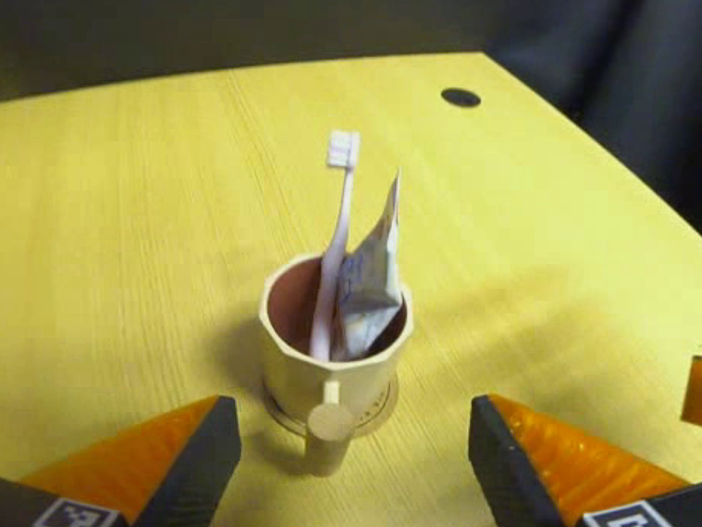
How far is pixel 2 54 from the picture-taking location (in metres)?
0.407

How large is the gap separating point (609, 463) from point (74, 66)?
62.3cm

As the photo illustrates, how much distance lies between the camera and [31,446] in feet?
0.832

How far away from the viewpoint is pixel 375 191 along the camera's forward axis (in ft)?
1.504

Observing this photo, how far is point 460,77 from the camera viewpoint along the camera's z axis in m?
0.640

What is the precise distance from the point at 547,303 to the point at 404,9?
18.17 inches

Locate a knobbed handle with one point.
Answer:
(329, 424)

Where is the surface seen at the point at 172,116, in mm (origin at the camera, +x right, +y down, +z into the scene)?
(-203, -182, 504)

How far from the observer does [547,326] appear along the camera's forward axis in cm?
36.3

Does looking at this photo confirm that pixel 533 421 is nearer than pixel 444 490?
Yes

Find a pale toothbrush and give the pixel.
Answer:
(340, 217)

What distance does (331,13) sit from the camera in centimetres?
53.3

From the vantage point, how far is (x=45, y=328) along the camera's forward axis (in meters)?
0.316

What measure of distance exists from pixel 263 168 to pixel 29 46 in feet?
1.069

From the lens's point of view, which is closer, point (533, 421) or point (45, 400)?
point (533, 421)

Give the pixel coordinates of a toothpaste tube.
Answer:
(375,278)

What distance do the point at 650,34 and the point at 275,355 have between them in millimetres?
706

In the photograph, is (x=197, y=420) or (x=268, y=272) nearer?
(x=197, y=420)

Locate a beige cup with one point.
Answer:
[332, 351]

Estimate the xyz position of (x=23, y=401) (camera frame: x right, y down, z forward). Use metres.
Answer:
(-0.222, 0.119, 0.273)

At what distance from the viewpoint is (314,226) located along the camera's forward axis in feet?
1.383
